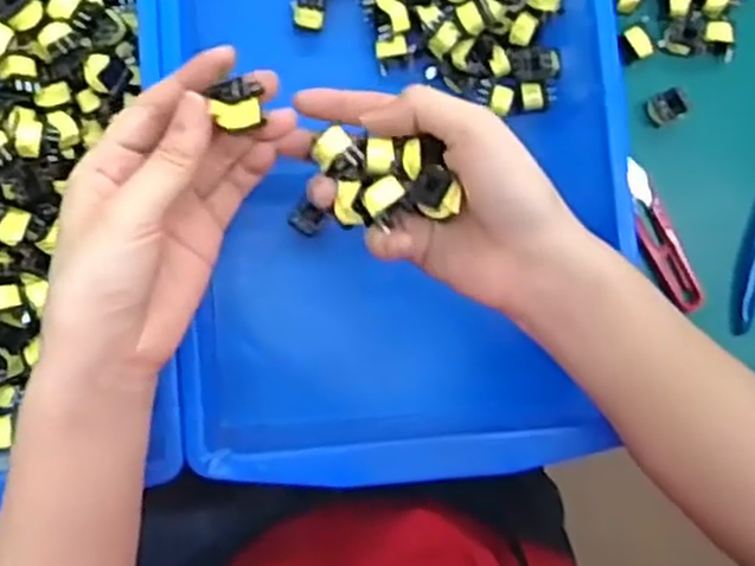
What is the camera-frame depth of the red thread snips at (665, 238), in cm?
53.4
